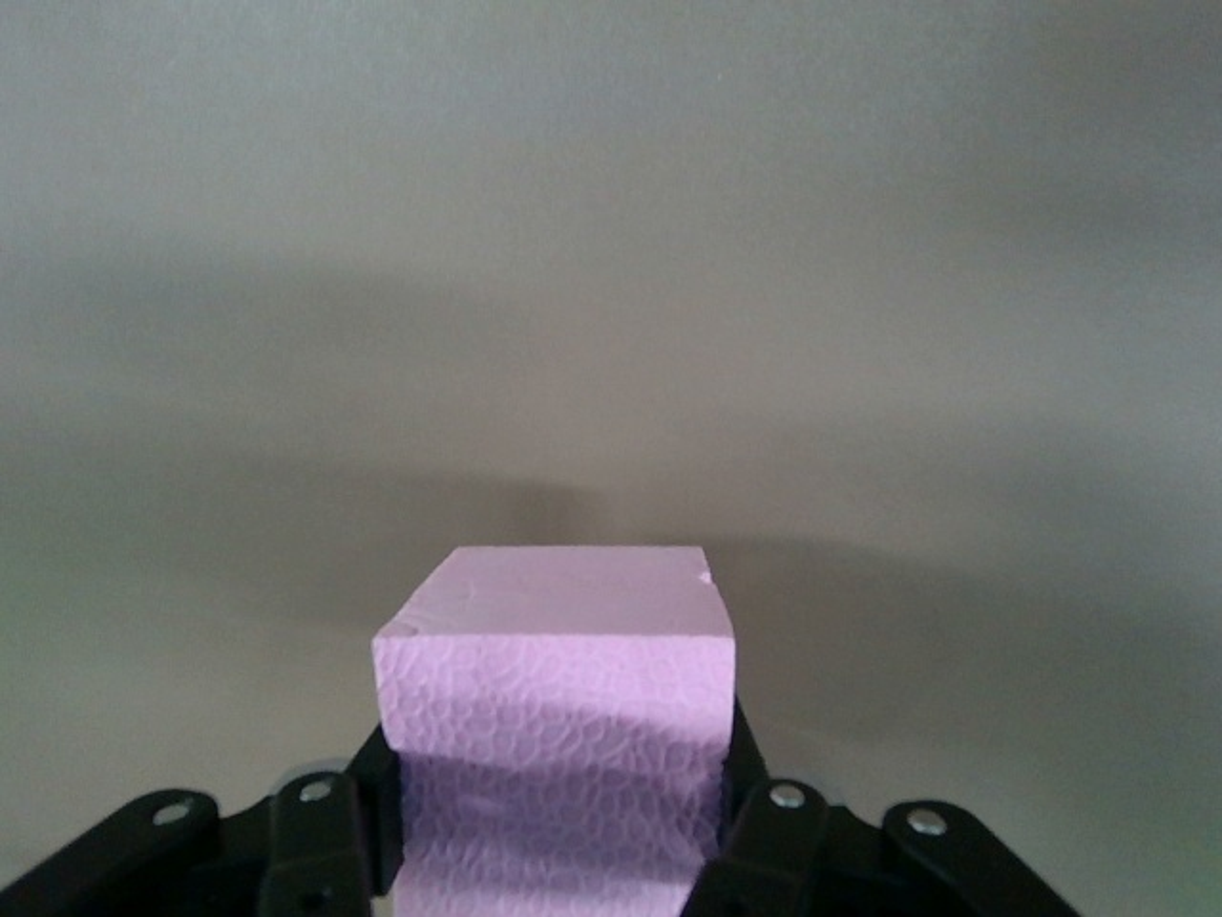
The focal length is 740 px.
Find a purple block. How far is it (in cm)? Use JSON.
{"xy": [558, 679], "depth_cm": 12.0}
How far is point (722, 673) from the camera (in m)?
0.122
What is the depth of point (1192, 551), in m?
0.249
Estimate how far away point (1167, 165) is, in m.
0.210
